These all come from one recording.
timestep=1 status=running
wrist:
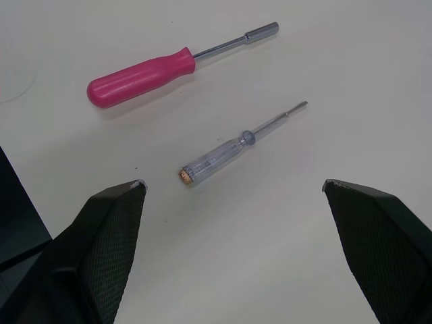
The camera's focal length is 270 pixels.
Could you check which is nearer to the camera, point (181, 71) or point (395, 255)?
Should be point (395, 255).
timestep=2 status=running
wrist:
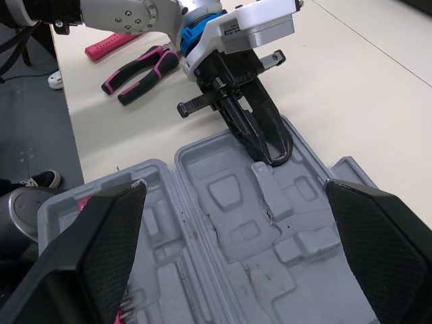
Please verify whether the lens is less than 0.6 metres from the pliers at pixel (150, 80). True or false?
True
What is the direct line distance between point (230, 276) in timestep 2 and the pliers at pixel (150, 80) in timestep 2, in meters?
0.24 metres or so.
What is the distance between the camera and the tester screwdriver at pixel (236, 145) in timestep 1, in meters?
It's 0.23 metres away.
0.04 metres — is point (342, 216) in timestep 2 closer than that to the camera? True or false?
False
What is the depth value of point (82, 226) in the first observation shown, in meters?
Somewhere near 0.06 metres.
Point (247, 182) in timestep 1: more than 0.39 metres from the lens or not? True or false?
False
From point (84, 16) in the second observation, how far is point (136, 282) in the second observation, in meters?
0.24 metres
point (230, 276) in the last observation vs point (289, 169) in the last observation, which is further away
Point (289, 169) in the last observation, by depth.
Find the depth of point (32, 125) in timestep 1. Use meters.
The depth is 0.21 metres.
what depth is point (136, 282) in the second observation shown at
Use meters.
I'd say 0.20 metres.
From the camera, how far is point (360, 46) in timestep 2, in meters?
It's roughly 0.35 metres from the lens.
